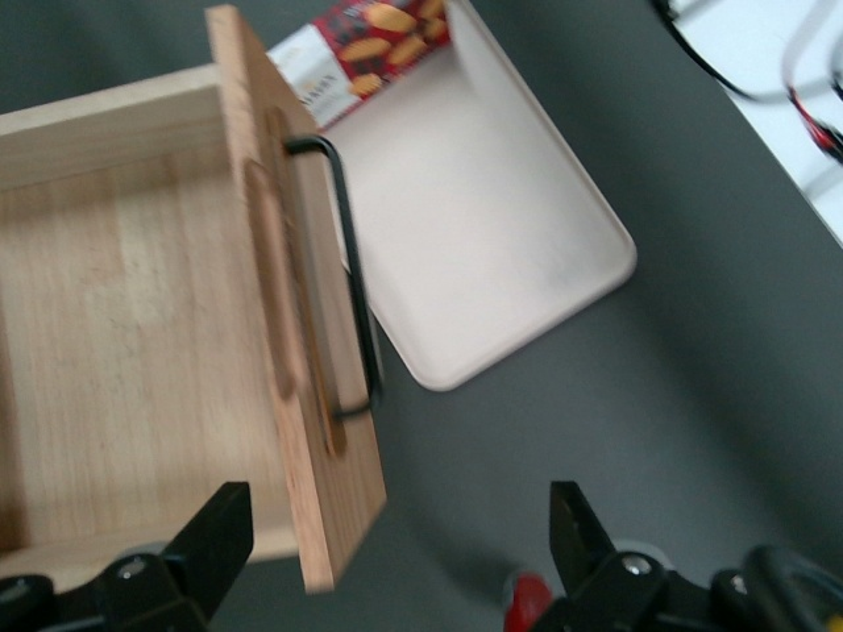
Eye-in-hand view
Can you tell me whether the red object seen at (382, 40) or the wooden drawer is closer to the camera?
The wooden drawer.
